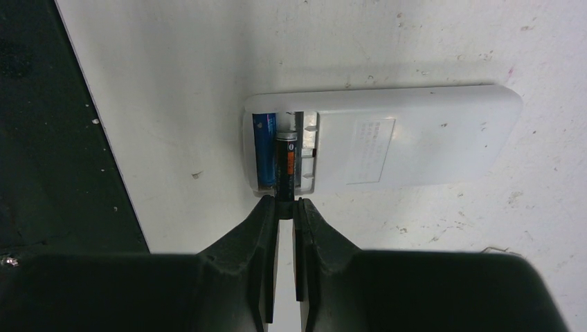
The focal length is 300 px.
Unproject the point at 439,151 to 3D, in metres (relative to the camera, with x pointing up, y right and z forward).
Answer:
(0.007, 0.073, 0.148)

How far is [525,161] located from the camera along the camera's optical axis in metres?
0.19

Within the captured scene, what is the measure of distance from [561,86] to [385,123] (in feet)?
0.34

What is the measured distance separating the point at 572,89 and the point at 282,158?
0.16m

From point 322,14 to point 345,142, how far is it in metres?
0.05

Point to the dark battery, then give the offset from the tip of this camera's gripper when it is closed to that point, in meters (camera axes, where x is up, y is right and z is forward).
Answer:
[286,160], offset (0.020, 0.001, -0.014)

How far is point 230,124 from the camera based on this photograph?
5.67 inches

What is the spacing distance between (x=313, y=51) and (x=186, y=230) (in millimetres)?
132

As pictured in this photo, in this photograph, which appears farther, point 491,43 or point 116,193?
point 116,193

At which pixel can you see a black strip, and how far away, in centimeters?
[41, 138], 13.5 centimeters

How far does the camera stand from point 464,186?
197mm

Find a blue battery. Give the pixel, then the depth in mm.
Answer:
(262, 148), 137 mm

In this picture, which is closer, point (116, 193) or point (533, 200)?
point (116, 193)

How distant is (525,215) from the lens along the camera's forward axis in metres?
0.23

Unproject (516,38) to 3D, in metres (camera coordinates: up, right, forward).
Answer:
(0.058, 0.103, 0.135)

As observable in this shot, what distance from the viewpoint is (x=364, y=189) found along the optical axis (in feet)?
0.52

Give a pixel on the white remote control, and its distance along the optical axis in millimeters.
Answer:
(408, 138), 141 millimeters

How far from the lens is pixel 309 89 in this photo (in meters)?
0.14

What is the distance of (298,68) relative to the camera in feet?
0.43

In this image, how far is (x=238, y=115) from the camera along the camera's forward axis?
0.14 m
